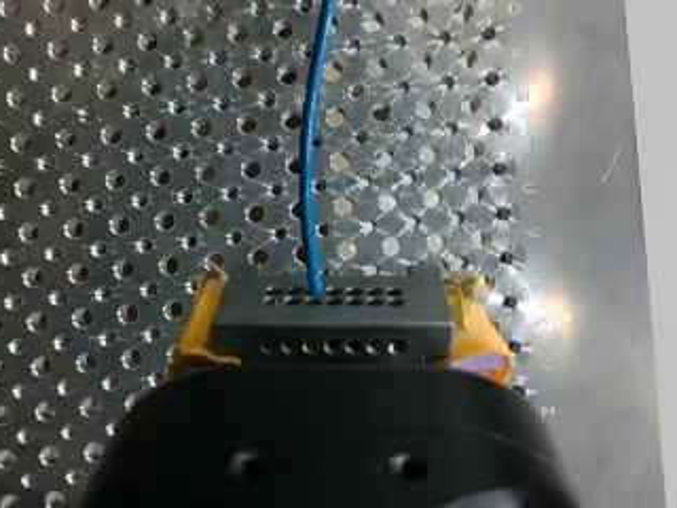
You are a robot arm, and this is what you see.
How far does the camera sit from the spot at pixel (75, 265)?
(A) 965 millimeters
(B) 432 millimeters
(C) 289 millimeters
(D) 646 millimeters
(C)
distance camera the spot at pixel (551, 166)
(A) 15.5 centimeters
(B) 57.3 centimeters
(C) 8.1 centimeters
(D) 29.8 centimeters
(D)
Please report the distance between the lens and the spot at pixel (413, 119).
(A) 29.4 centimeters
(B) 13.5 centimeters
(A)
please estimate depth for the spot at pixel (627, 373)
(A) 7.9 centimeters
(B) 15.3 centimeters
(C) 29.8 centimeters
(C)
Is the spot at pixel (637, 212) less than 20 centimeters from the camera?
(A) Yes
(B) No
(B)
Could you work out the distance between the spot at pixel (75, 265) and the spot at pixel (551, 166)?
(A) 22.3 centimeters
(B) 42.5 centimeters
(A)
